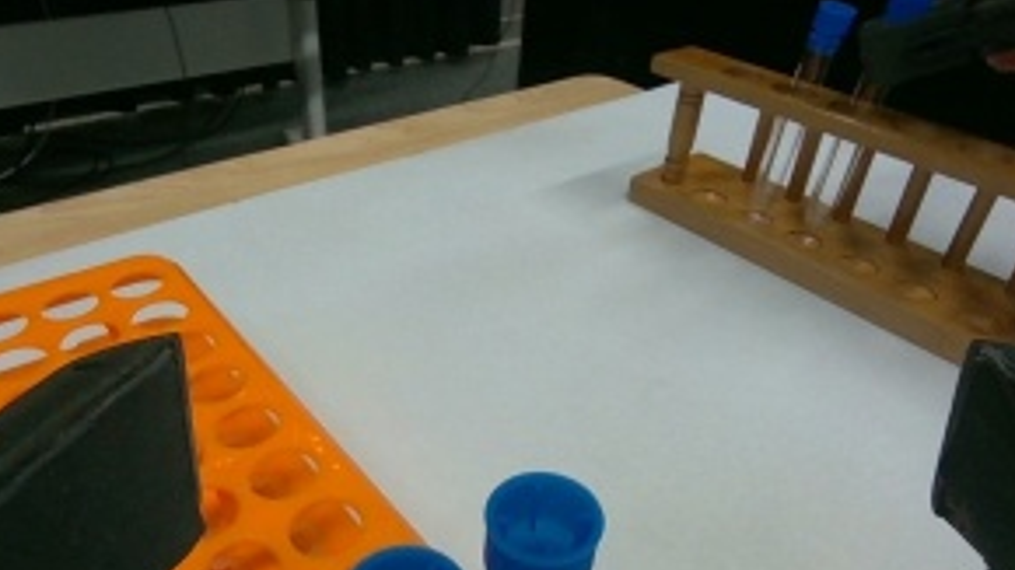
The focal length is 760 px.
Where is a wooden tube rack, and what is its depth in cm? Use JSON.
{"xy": [904, 285], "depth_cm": 36.6}
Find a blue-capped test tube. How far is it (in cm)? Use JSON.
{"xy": [540, 515], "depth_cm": 10.8}
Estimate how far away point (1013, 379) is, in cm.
7.4
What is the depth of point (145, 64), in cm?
161.5
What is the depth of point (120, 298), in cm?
26.2
